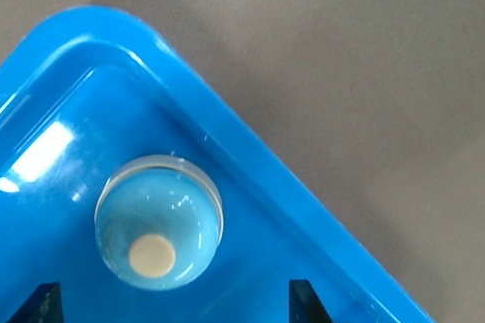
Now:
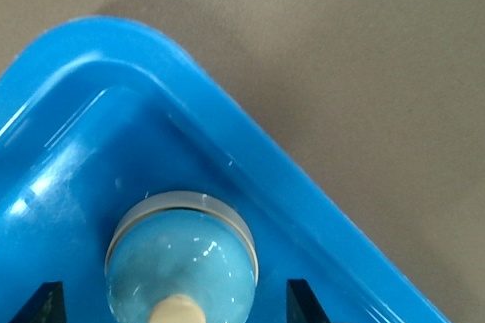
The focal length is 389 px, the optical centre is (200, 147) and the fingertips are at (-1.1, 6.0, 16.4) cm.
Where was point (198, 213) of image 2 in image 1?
[174, 172]
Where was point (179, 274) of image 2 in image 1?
[155, 219]
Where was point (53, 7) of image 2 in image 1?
out of view
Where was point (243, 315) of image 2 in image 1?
[208, 257]
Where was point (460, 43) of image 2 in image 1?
[391, 34]
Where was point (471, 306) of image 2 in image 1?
[406, 258]
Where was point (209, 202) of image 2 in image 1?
[184, 164]
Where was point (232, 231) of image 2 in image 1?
[202, 188]
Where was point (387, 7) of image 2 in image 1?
[330, 2]
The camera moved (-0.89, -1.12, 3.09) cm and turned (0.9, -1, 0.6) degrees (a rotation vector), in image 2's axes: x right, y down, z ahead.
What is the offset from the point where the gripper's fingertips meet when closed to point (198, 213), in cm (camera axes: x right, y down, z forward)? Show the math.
Same point in image 1: (174, 172)
Lens distortion: small
Without the rotation = (174, 172) rotated by (-0.9, 1, -0.6) degrees = (181, 178)
Shift in y = 178 − 213 = -35 px
Pixels from centre = 178 − 147 = 31 px
Depth = (focal length × move down − pixels from centre × move ahead) / shift = (389 × (-1.12) − 31 × 3.09) / (-35) = (-435.68 − 95.79) / (-35) = -531.47 / (-35) = 15.2 cm
Right of the camera = (x − centre x) × depth / focal length = (198 − 200) × 15.2 / 389 = -0.1 cm
Down from the camera = (y − centre y) × depth / focal length = (213 − 147) × 15.2 / 389 = 2.6 cm
From the fingertips = (right, down, depth) − fingertips = (-0.1, 2.6, 15.2) − (-1.1, 6.0, 16.4) = (1.0, -3.4, -1.2) cm
Would closing now pinch that exact spot? no
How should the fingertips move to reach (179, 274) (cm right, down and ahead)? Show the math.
Same point in image 1: (155, 219)
Lens distortion: small
Without the rotation = (155, 219) rotated by (-0.9, 1, -0.6) degrees = (163, 226)
Shift in y = 226 − 274 = -48 px
Pixels from centre = 226 − 147 = 79 px
Depth = (focal length × move down − pixels from centre × move ahead) / shift = (389 × (-1.12) − 79 × 3.09) / (-48) = (-435.68 − 244.11) / (-48) = -679.79 / (-48) = 14.2 cm
Right of the camera = (x − centre x) × depth / focal length = (179 − 200) × 14.2 / 389 = -0.8 cm
Down from the camera = (y − centre y) × depth / focal length = (274 − 147) × 14.2 / 389 = 4.6 cm
From the fingertips = (right, down, depth) − fingertips = (-0.8, 4.6, 14.2) − (-1.1, 6.0, 16.4) = (0.3, -1.4, -2.2) cm
Would closing now pinch that exact spot? maybe
